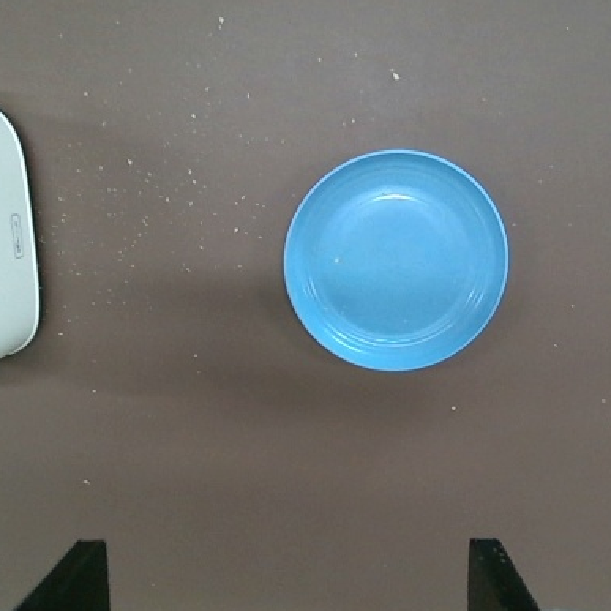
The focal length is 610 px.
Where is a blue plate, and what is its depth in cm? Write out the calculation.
Position in the image: (395, 243)
Edges: (284, 260), (507, 260)
Apparent size = 507 - 284 = 223 px
Real size ≈ 19.7 cm
Distance from the camera = focal length * real size / apparent size = 610 * 19.7 / 223 = 53.9 cm
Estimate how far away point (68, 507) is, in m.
0.63
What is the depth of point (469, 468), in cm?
61.7
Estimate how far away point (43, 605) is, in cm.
11.7
